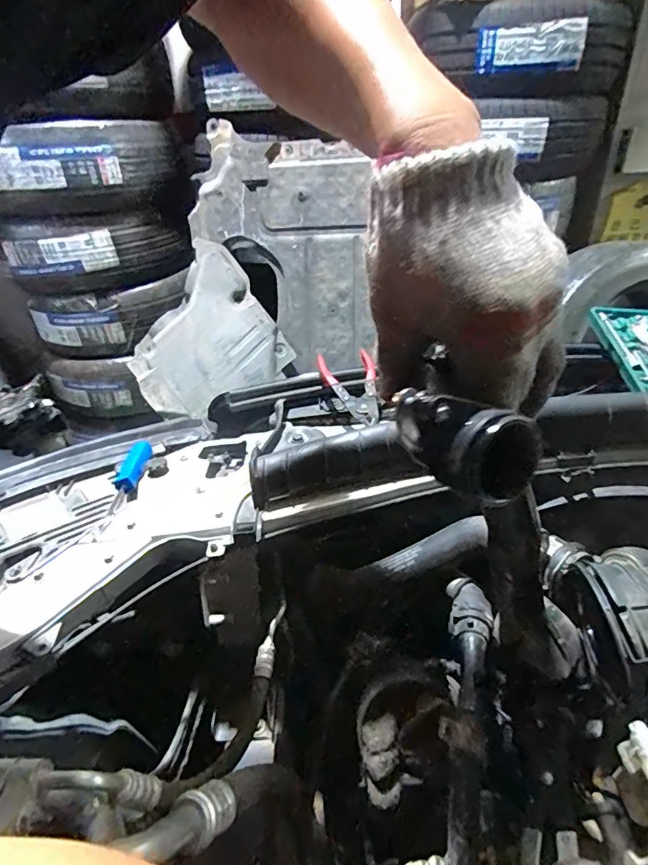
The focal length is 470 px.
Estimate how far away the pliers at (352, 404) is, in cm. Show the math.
Edge pixels: (361, 349), (361, 423)
Actual size parallel to the image plane ≈ 10.2 cm
Size in the image = 423 - 349 = 74 px
Depth = focal length · actual size / size in the image = 470 · 10.2 / 74 = 64.8 cm
